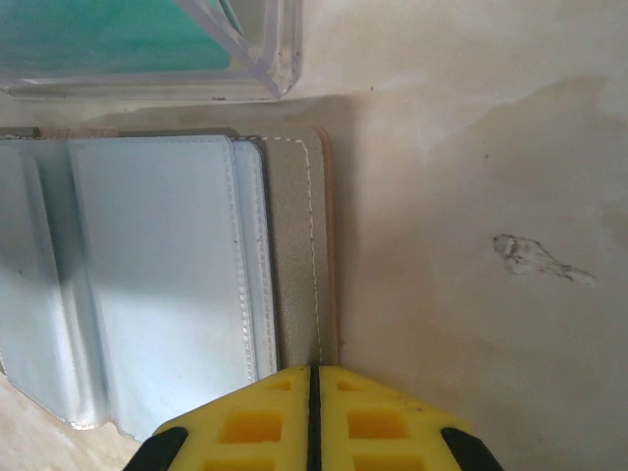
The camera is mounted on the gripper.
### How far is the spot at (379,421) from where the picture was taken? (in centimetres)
7.1 cm

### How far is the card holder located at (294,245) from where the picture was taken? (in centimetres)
8.5 cm

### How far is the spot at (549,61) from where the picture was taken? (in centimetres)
6.1 cm

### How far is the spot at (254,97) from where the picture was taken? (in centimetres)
8.5 cm

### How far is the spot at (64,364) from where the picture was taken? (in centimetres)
12.8 cm

